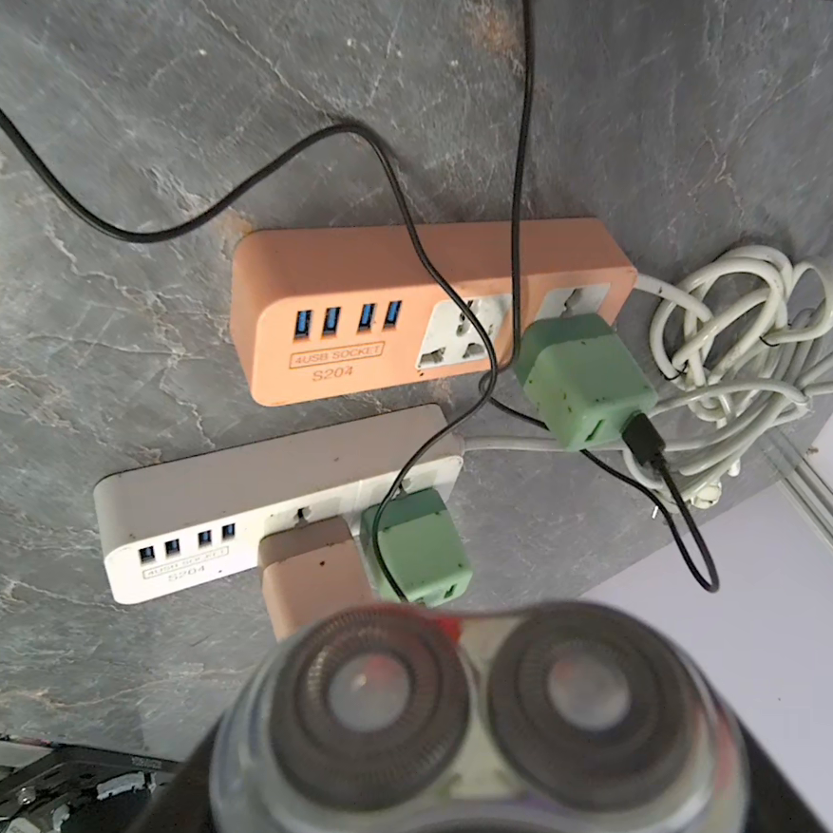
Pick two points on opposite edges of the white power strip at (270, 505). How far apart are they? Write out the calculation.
Actual size ≈ 11.9 cm
Edge pixels: (102, 543), (392, 479)
Size in pixels = sqrt((392 - 102)^2 + (543 - 479)^2) = 297 px
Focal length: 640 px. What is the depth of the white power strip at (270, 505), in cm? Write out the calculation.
Depth = focal length * actual size / size in pixels = 640 * 11.9 / 297 = 25.6 cm
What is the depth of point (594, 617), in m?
0.071
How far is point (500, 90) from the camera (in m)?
0.212
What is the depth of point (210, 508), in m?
0.261
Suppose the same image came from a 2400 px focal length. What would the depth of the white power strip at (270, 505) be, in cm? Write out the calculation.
Depth = focal length * actual size / size in pixels = 2400 * 11.9 / 297 = 96.2 cm
